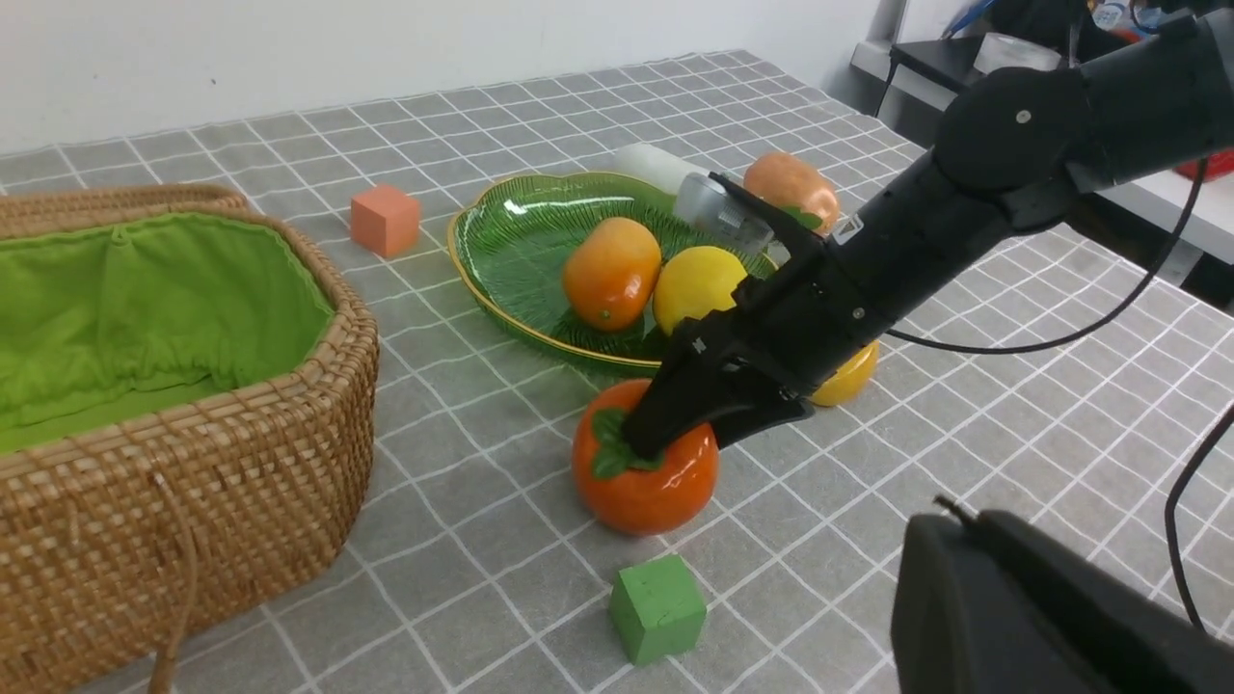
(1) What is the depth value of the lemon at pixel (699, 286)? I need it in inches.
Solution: Around 24.1 inches
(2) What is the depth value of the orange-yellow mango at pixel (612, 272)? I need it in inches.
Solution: Around 24.4 inches
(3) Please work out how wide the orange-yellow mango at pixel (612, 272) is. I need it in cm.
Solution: Around 6.4 centimetres
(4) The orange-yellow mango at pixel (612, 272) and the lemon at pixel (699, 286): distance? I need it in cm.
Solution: Around 6.3 centimetres
